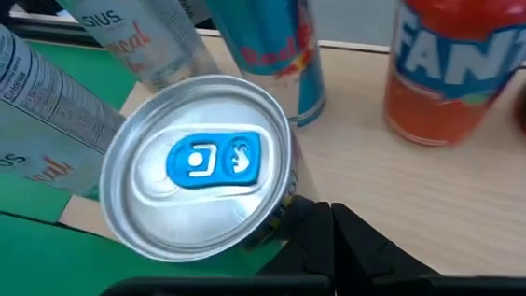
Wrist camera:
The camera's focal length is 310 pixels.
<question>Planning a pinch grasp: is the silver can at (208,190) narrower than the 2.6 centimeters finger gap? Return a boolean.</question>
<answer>False</answer>
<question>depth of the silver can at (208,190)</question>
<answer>~9.1 centimeters.</answer>
